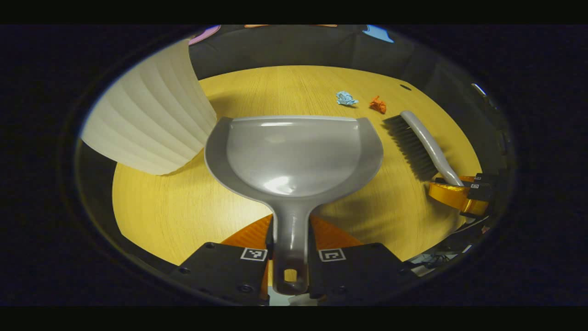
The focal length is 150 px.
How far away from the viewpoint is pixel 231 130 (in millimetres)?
196

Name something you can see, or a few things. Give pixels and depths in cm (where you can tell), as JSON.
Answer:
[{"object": "dustpan", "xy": [294, 156], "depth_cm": 18.3}, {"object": "table", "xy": [183, 211]}, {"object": "broom", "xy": [420, 145]}]

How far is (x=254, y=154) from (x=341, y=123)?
133mm

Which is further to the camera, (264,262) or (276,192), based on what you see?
(276,192)

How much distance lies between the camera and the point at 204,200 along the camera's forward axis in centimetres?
16.5

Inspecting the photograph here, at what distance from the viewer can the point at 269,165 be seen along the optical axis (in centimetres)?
17.8

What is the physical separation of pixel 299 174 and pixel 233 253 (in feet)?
0.410

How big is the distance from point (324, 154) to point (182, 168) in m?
0.223

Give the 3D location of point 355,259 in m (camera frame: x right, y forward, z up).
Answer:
(0.034, 0.059, -0.058)

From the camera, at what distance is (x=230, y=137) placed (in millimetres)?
192

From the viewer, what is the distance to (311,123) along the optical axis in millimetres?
197

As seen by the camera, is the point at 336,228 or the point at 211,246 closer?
the point at 211,246

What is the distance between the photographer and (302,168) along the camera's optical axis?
0.579 feet

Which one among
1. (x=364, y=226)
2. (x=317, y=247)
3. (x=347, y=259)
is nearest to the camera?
(x=347, y=259)

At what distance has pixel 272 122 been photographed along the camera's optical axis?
0.652 feet

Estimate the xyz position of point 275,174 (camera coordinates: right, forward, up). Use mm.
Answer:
(-22, 173, -11)

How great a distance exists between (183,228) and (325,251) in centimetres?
19.2

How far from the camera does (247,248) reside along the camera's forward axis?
0.239 feet
